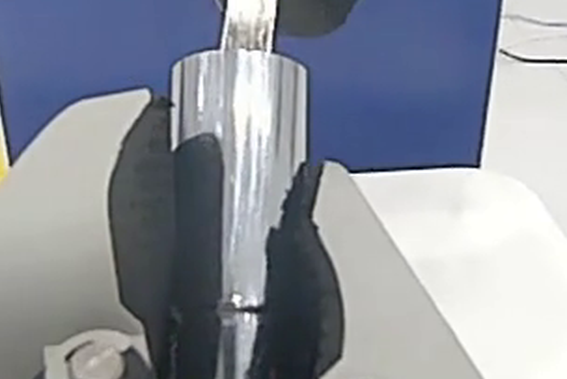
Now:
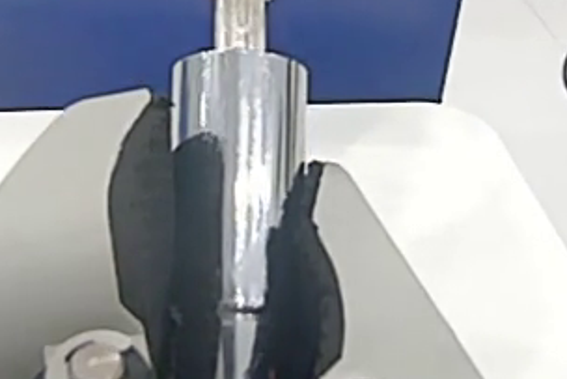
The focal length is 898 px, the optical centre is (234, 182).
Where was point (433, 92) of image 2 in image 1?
[471, 157]
